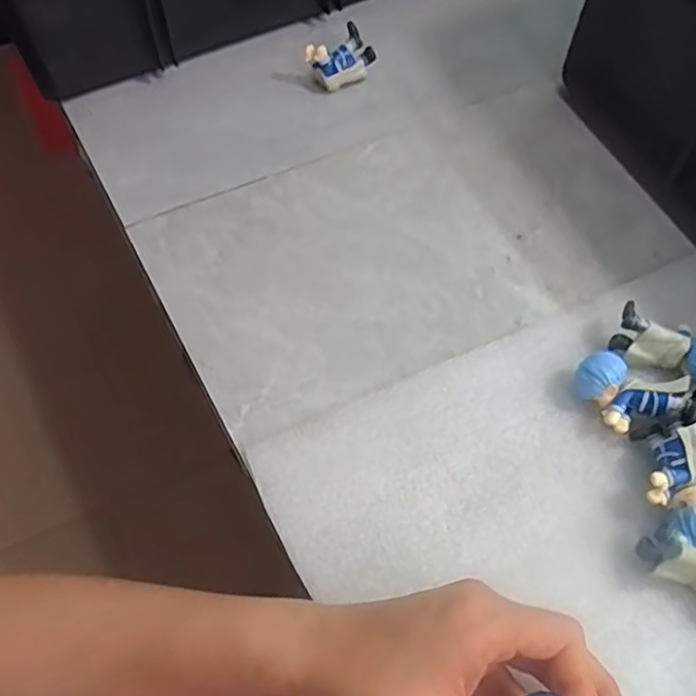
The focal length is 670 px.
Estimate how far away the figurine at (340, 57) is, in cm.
45.0
